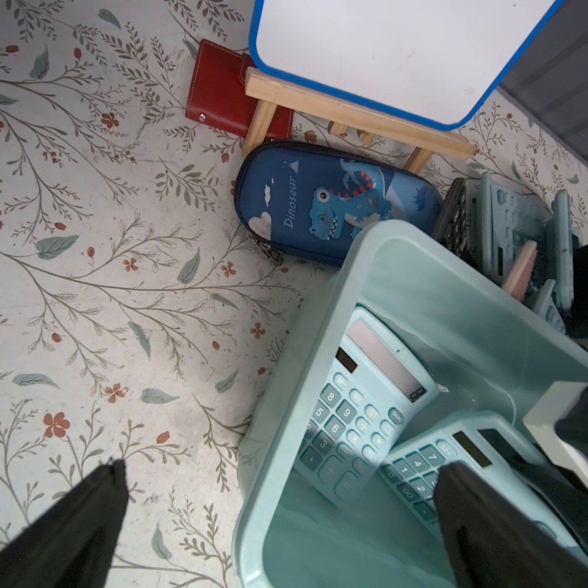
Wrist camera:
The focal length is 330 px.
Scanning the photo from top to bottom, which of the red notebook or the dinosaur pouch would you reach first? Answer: the red notebook
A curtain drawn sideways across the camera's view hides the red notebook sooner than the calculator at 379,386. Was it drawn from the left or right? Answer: left
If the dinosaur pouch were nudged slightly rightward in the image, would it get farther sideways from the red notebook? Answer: yes
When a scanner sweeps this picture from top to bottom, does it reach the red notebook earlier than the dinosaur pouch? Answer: yes
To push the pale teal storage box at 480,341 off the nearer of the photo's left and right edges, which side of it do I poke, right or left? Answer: left
